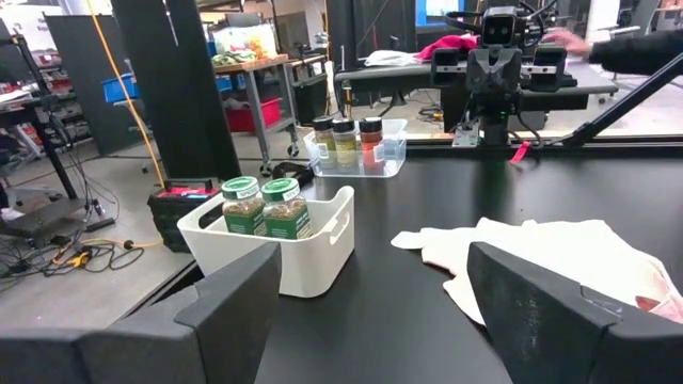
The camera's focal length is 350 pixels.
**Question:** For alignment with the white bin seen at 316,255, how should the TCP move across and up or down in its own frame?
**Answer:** 1.6 in left / 5.0 in down.

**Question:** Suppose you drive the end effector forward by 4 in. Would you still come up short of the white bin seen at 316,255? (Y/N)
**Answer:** Y.

